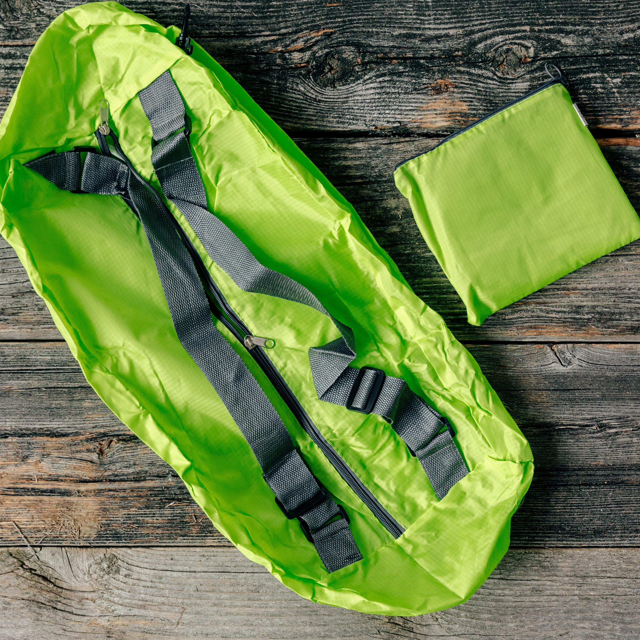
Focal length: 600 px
how long the black zipper at pixel x=268, y=367 in real life
Reply in plain English. Answer: Looks like 40.9 cm.
Verify: width of the folded green pouch at pixel x=518, y=199 > 20 cm? Yes or no? Answer: No.
Jaw opening for the gray webbing strap at pixel x=213, y=347? Reply in plain English. Answer: 2.9 cm or so.
What's the range from the camera to the folded green pouch at pixel x=518, y=199? Reply in plain English. Answer: 47.6 cm.
